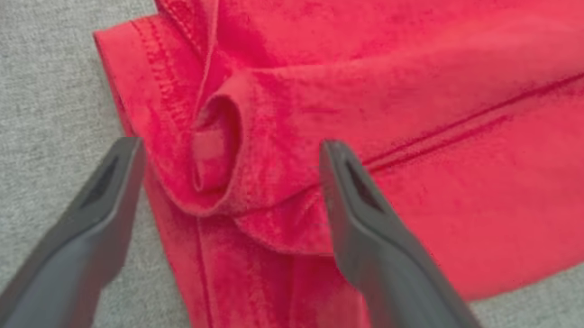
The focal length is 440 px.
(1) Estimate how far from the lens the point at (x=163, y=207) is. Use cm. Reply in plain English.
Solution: Around 12.7 centimetres.
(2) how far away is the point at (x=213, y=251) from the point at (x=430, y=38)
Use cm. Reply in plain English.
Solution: 11.1 centimetres
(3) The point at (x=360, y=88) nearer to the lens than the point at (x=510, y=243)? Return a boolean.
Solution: True
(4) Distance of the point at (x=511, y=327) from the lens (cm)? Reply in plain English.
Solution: It's 16.1 centimetres away.
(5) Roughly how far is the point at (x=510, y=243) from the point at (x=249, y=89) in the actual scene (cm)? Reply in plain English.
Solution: It comes to 10.4 centimetres.
